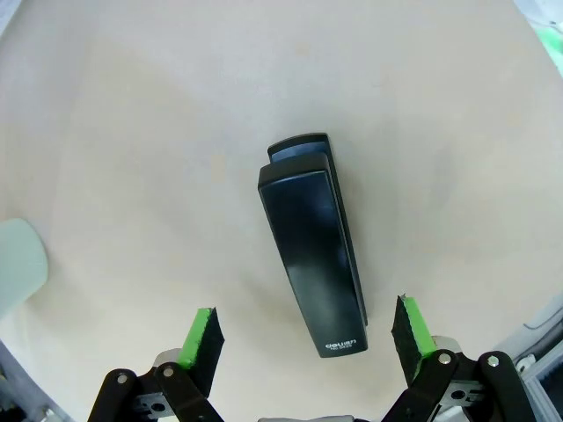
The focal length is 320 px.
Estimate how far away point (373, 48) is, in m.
0.15
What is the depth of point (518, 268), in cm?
17.9
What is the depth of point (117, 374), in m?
0.09
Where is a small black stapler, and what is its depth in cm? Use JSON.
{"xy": [309, 255], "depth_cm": 12.9}
